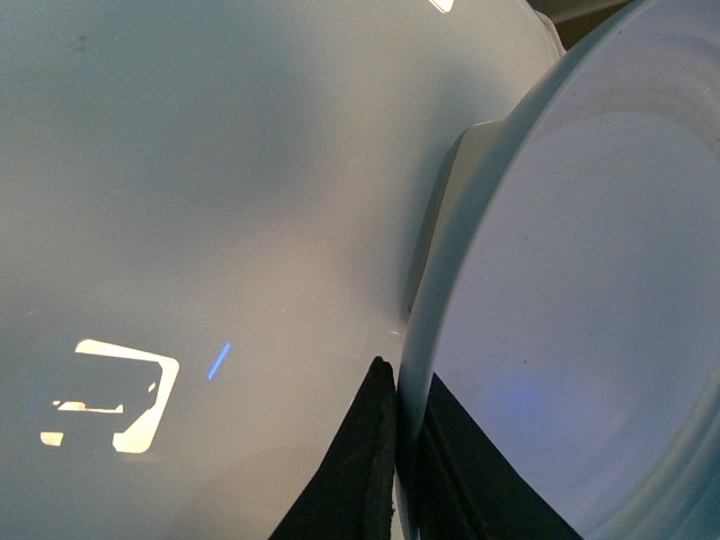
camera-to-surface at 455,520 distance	7 centimeters.
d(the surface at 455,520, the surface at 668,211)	13 centimeters.
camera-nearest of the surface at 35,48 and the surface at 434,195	The surface at 35,48.
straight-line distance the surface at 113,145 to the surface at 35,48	7 centimeters.
